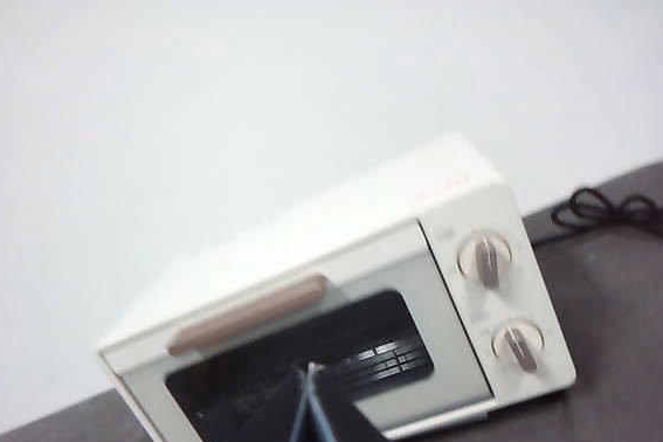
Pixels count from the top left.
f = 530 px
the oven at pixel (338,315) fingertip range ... 29.4 cm
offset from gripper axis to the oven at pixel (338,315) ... 2.0 cm right, 10.5 cm down
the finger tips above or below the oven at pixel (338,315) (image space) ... below
